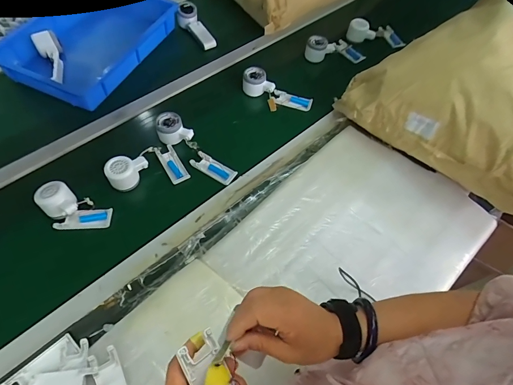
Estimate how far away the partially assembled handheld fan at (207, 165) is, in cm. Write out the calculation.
Endpoints: (158, 116), (228, 185)
Actual size ≈ 21.8 cm
Apparent size = sqrt((228 - 158)^2 + (185 - 116)^2) = 98 px
Focal length ≈ 310 px
Depth = focal length * actual size / apparent size = 310 * 21.8 / 98 = 69.0 cm
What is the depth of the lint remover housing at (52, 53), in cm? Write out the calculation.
Endpoints: (36, 32), (62, 83)
Actual size ≈ 14.4 cm
Apparent size = sqrt((62 - 36)^2 + (83 - 32)^2) = 57 px
Depth = focal length * actual size / apparent size = 310 * 14.4 / 57 = 78.3 cm
